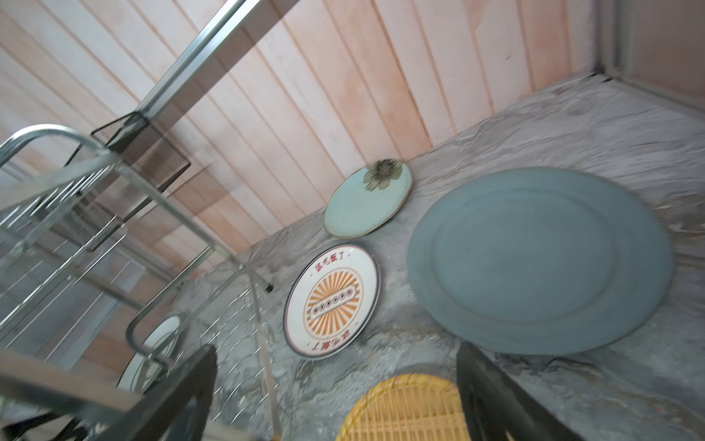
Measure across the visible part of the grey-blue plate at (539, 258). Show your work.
True size ~ 20.6 cm
Opposite edges: (540, 167), (540, 354)
Apparent size = 354 - 167 = 187 px
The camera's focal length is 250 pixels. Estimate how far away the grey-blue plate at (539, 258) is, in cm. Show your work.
Distance from the camera = focal length * true size / apparent size = 250 * 20.6 / 187 = 27.5 cm
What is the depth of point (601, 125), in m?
0.318
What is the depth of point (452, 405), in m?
0.212
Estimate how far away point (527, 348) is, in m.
0.214
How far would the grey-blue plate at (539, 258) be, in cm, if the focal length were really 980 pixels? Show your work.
Distance from the camera = focal length * true size / apparent size = 980 * 20.6 / 187 = 108.0 cm
